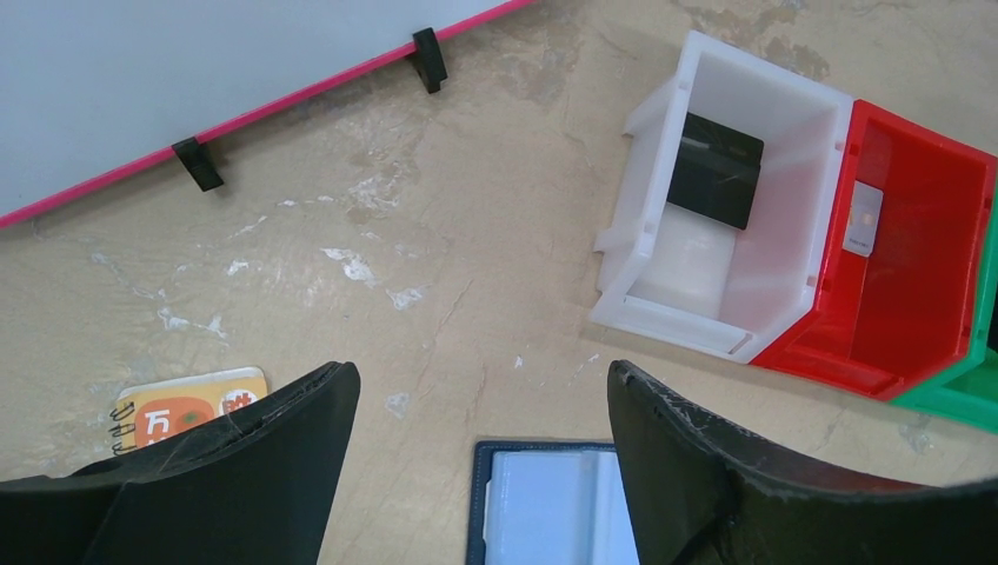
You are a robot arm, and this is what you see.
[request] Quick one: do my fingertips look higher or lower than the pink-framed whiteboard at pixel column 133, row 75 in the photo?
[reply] Lower.
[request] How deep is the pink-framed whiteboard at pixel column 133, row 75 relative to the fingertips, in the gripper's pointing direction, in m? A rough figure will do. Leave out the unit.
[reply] 0.17
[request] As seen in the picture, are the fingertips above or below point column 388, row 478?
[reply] Above.
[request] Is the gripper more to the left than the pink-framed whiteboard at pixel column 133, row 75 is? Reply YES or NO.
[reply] NO.
